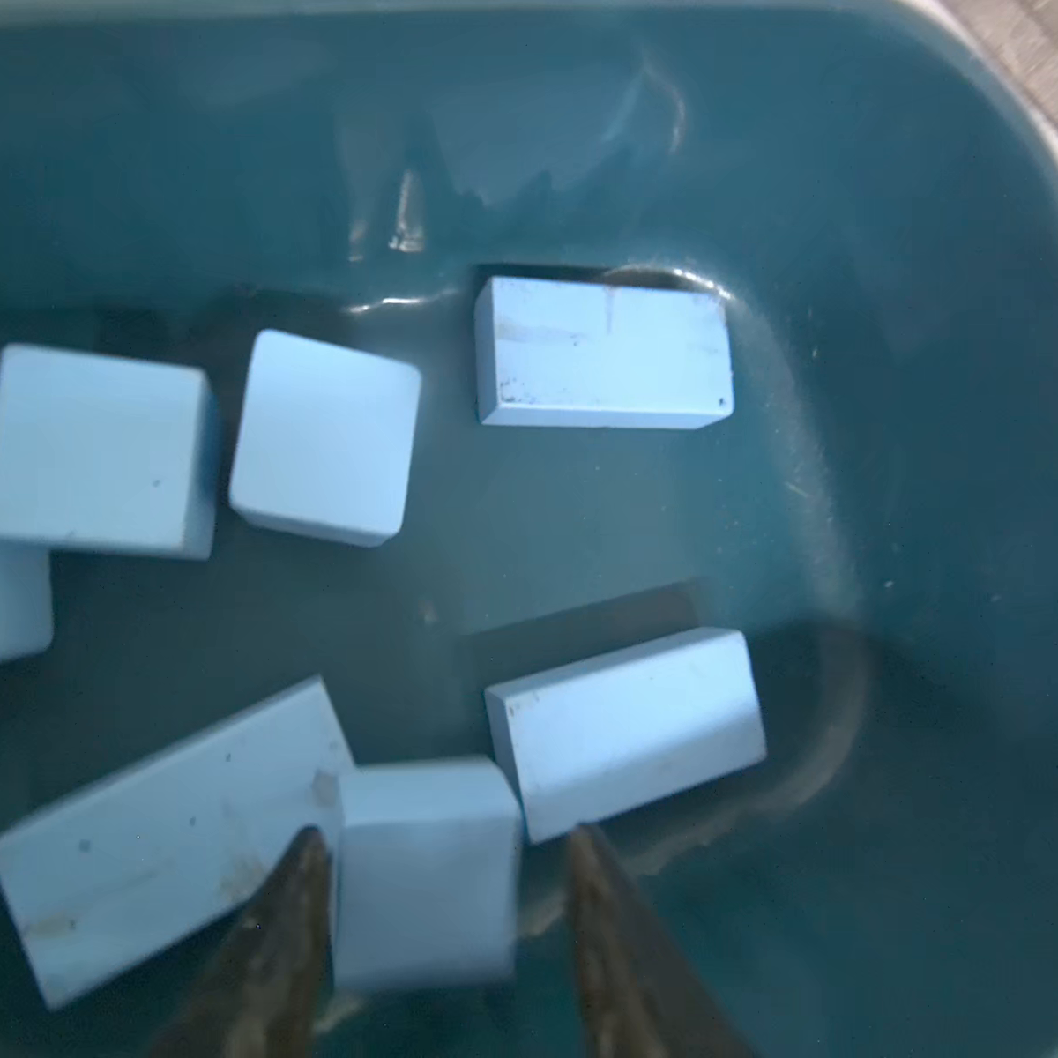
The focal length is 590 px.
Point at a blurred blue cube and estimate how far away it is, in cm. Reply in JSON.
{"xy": [424, 871], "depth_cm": 9.6}
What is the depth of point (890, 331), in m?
0.140
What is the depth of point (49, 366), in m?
0.097
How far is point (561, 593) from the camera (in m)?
0.145
